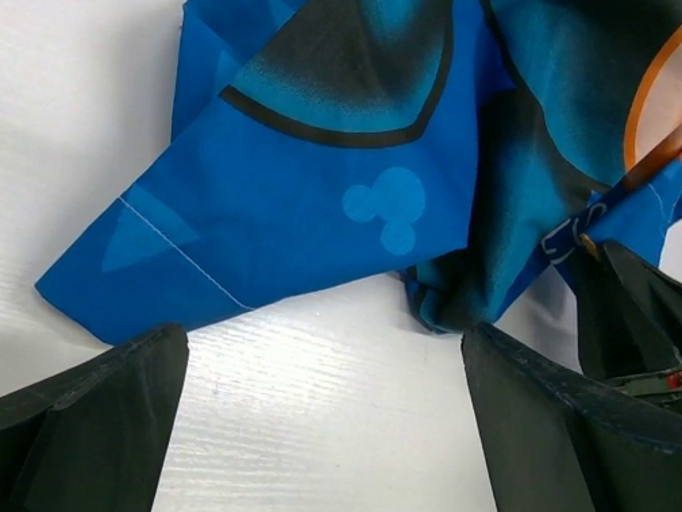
The range from the camera to point (193, 403) is 0.22 m.
Looking at point (146, 39) and point (624, 319), what sits nearer the lens is point (146, 39).
The camera sees point (255, 314) at a depth of 0.25 m.
In this image, the depth of point (546, 224) is roughly 0.28 m.
Measured in 3D, the distance from point (546, 224) to point (133, 123) is 0.21 m.
The depth of point (169, 449) is 0.22 m.
The distance of point (193, 403) from point (169, 449) is about 0.02 m.
